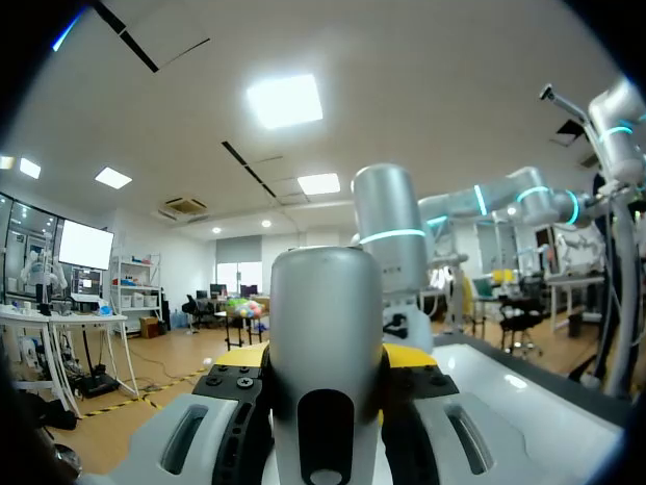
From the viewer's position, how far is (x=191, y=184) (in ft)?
9.722

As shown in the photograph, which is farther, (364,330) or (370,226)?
(370,226)

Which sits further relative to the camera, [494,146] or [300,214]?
[300,214]

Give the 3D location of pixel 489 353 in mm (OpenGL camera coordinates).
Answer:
(477, -315, -438)

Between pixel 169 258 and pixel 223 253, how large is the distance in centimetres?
158.2

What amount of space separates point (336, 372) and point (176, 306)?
567.4 centimetres

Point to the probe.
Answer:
(326, 336)

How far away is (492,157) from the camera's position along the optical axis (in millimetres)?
2433

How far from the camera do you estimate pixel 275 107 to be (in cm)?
171.2

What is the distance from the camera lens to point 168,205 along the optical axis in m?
3.475

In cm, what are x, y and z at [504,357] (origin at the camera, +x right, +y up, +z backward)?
(48.3, -30.3, -37.7)

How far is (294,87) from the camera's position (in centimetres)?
152.1

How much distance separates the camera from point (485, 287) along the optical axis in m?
1.946

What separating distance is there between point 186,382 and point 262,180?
2919 mm

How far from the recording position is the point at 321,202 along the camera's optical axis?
416.2 centimetres

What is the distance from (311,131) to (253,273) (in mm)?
4043

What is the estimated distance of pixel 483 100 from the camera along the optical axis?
4.833ft

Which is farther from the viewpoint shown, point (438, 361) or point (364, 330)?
point (438, 361)
